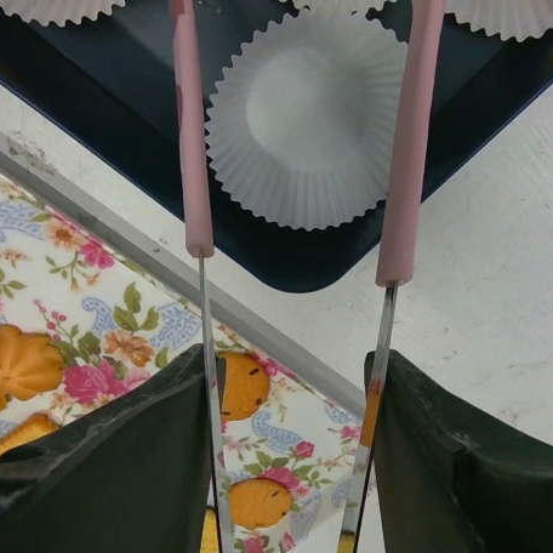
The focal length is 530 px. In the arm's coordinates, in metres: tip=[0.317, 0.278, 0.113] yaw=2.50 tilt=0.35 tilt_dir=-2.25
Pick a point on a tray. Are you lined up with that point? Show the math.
Tray: pixel (90, 73)
Going straight down, the gripper lands at: (292, 277)
Offset right in the picture: about -0.076 m
Offset up in the picture: about 0.063 m
Picture right, in the arm's axes = (cos(yaw), sin(yaw)) = (cos(2.50), sin(2.50)) = (-0.801, 0.598)
Picture up, in the arm's axes = (-sin(yaw), cos(yaw)) = (-0.598, -0.801)
Move = offset right * picture right + offset up * picture up = -0.076 * (-0.801, 0.598) + 0.063 * (-0.598, -0.801) = (0.023, -0.096) m
Target = tip + move = (0.317, 0.278) + (0.023, -0.096) = (0.340, 0.182) m
Length of the move = sqrt(0.023^2 + (-0.096)^2) = 0.099 m
Lined up (within 0.02 m)? 0.099 >= 0.02, so no
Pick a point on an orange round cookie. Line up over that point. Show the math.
Orange round cookie: pixel (258, 496)
Going straight down, the gripper lands at: (292, 277)
Offset right in the picture: about -0.021 m
Offset up in the picture: about -0.173 m
Picture right, in the arm's axes = (cos(yaw), sin(yaw)) = (cos(2.50), sin(2.50)) = (-0.801, 0.598)
Picture up, in the arm's axes = (-sin(yaw), cos(yaw)) = (-0.598, -0.801)
Move = offset right * picture right + offset up * picture up = -0.021 * (-0.801, 0.598) + (-0.173) * (-0.598, -0.801) = (0.120, 0.126) m
Target = tip + move = (0.317, 0.278) + (0.120, 0.126) = (0.437, 0.404) m
Length of the move = sqrt(0.120^2 + 0.126^2) = 0.174 m
Lined up already (within 0.02 m)? 0.174 >= 0.02, so no
